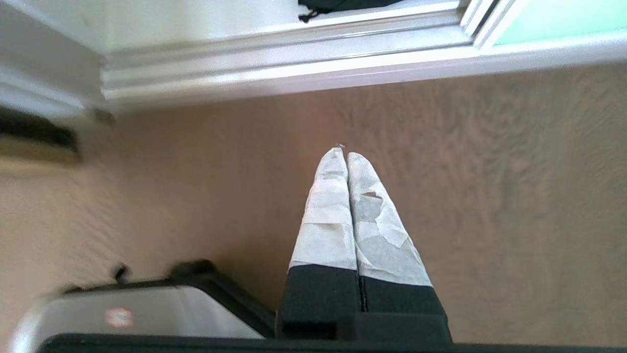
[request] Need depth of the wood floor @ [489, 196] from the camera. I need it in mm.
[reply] 629 mm.
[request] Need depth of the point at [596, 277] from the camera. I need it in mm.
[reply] 599 mm.
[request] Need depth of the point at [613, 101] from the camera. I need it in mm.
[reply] 606 mm.
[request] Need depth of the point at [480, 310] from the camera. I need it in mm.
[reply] 625 mm.
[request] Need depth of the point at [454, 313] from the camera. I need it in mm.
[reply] 629 mm.
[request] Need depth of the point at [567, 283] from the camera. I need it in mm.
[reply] 605 mm.
